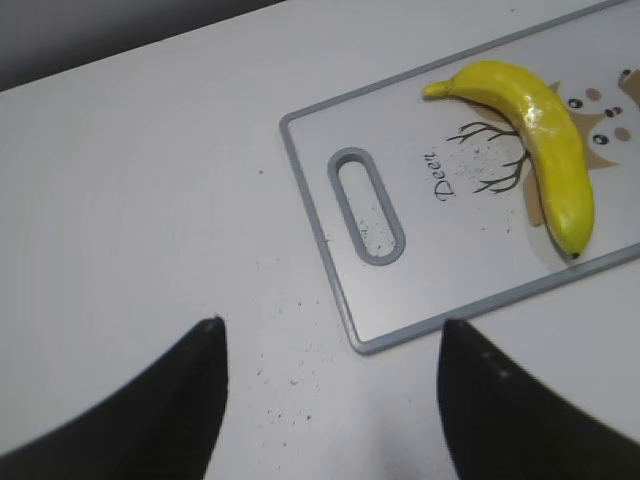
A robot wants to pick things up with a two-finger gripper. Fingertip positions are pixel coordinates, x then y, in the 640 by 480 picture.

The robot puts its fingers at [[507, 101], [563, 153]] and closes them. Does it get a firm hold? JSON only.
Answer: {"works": false, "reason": "too_narrow"}

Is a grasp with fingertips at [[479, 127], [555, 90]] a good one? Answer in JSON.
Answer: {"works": true}

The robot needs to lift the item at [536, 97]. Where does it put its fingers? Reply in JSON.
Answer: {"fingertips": [[506, 167], [566, 103]]}

